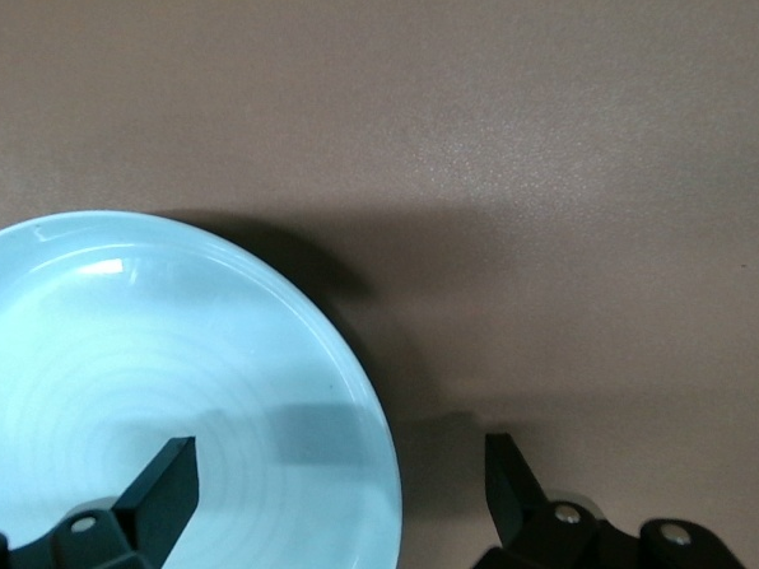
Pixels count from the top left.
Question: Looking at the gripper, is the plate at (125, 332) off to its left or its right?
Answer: left

